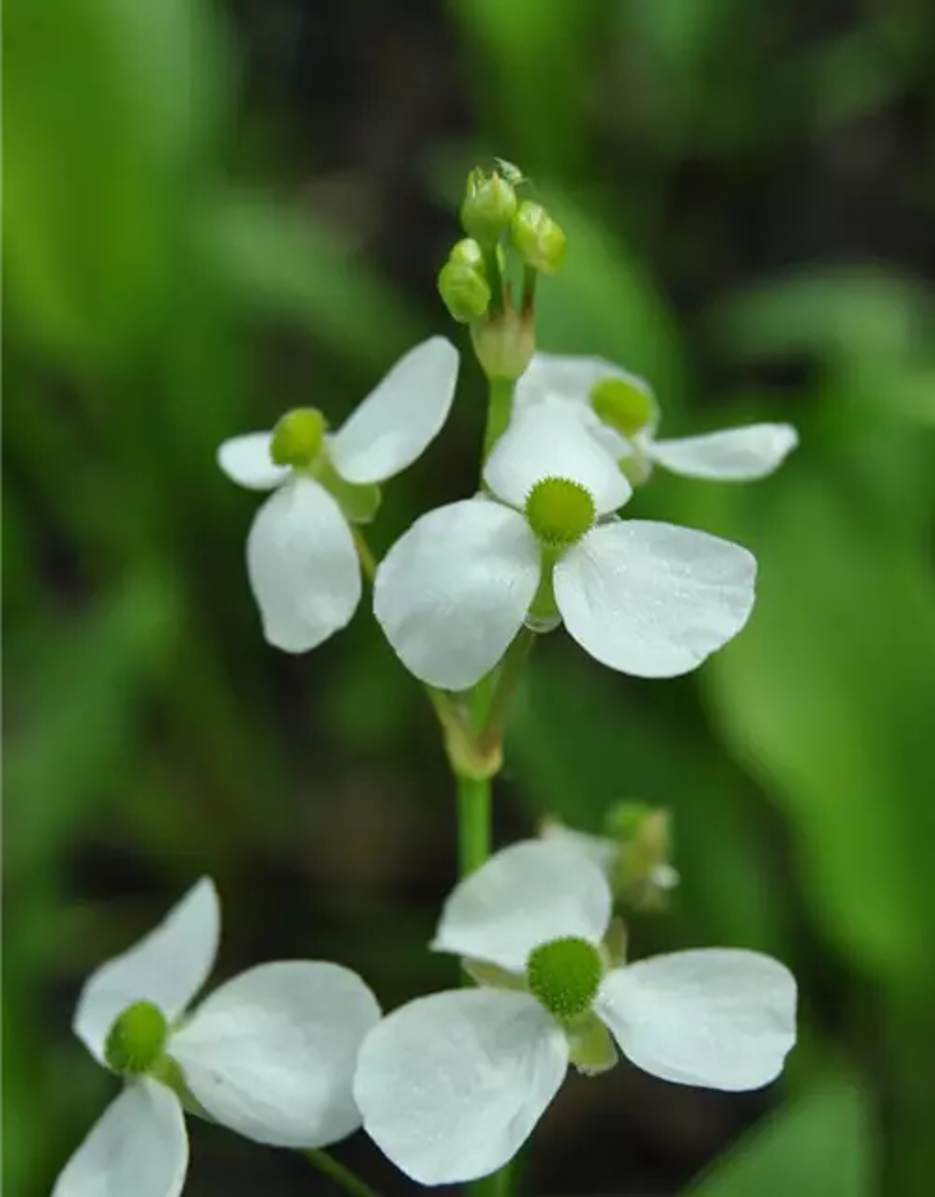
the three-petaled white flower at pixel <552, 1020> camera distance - 14.2 centimetres
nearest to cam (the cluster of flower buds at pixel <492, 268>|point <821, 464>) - the cluster of flower buds at pixel <492, 268>
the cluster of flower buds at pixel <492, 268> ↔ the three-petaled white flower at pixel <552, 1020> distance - 4.0 centimetres
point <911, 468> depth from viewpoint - 21.3 centimetres
